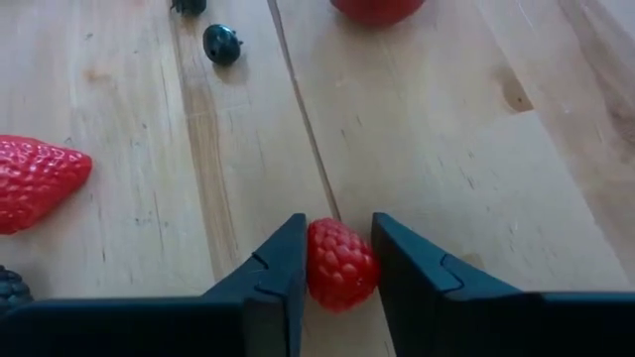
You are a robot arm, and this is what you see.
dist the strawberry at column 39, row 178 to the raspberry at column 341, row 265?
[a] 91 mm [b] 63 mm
a
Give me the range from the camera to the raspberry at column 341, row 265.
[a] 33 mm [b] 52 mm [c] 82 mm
c
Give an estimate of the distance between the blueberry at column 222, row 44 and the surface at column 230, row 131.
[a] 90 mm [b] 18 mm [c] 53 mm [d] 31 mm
d
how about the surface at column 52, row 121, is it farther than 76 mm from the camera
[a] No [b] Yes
b
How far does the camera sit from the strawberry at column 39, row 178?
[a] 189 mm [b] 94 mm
b
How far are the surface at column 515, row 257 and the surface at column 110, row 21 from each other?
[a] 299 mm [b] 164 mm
b
